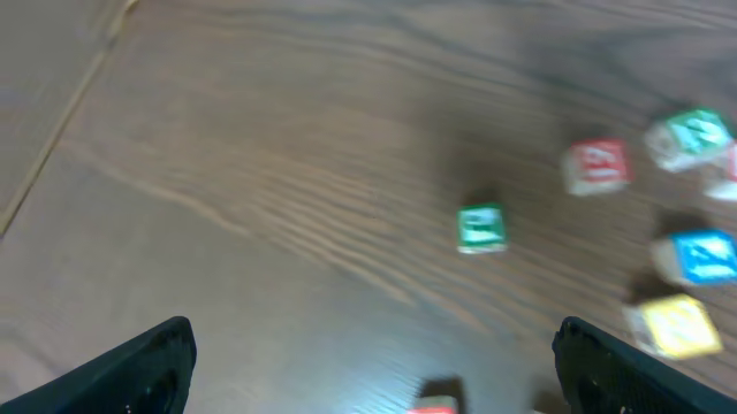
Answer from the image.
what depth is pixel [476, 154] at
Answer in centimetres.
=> Roughly 31.2 cm
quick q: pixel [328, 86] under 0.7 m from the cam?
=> Yes
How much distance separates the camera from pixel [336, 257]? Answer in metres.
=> Roughly 0.319 m
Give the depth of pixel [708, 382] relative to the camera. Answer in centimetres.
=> Roughly 23.9 cm
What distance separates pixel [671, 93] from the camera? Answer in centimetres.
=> Roughly 28.7 cm
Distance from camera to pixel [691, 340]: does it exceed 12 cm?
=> Yes
